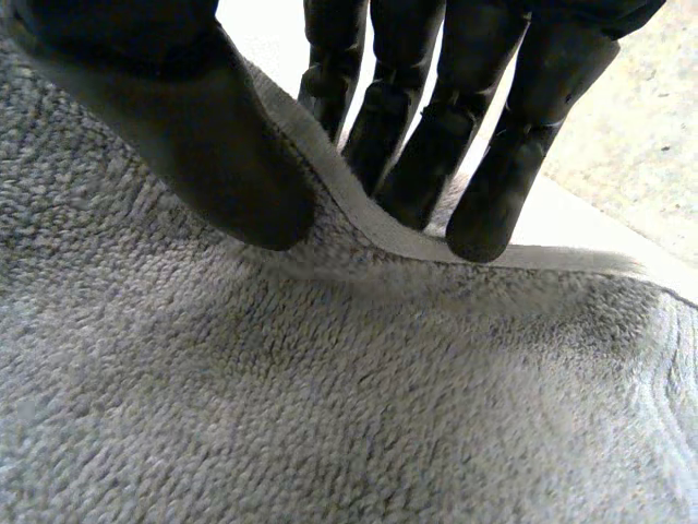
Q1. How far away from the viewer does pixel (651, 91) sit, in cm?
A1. Maybe 52.5 cm.

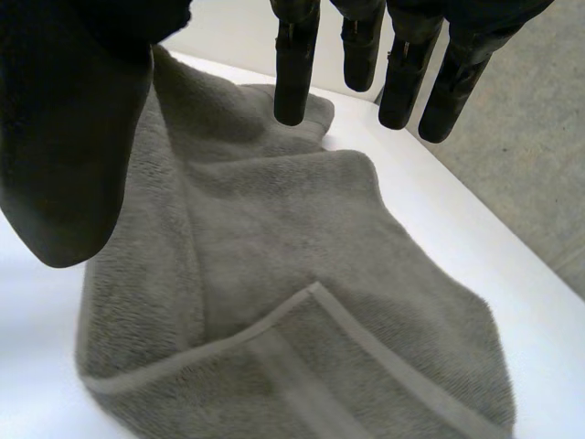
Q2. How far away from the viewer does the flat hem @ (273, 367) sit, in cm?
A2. Maybe 25.1 cm.

